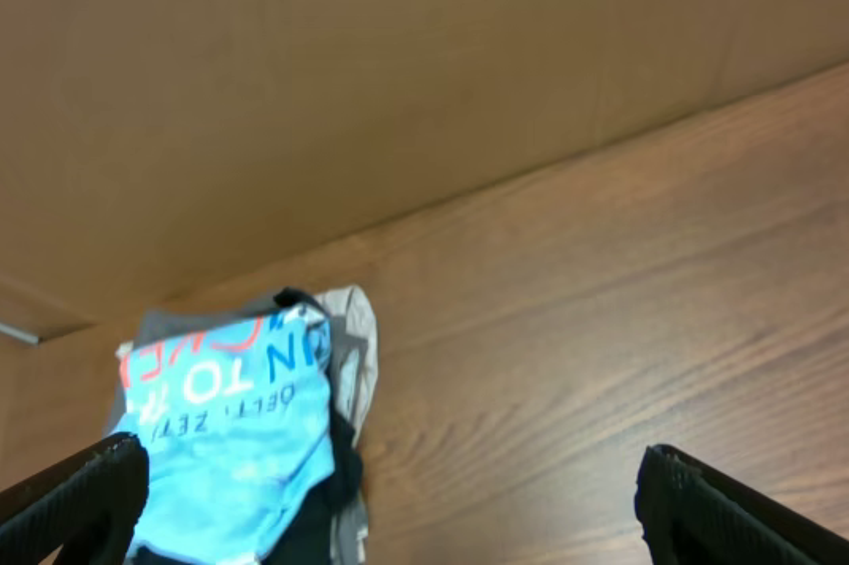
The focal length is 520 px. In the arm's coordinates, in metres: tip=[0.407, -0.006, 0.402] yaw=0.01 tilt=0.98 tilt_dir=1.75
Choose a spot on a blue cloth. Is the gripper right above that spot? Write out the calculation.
Blue cloth: at (226, 388)
Spot straight below the gripper: (507, 542)
Offset right in the image ≈ -0.214 m
Offset up in the image ≈ 0.112 m
Image right, in the arm's axes = (cos(yaw), sin(yaw)) = (cos(0.01), sin(0.01)) = (1.000, 0.010)
Image up, in the arm's axes = (-sin(yaw), cos(yaw)) = (-0.010, 1.000)
Move = offset right × image right + offset up × image up = -0.214 × (1.000, 0.010) + 0.112 × (-0.010, 1.000) = (-0.215, 0.110) m
Target = tip + move = (0.407, -0.006) + (-0.215, 0.110) = (0.192, 0.104) m
Distance to move = √((-0.215)² + 0.110²) = 0.242 m
Lined up (within 0.02 m)? 0.242 ≥ 0.02, so no
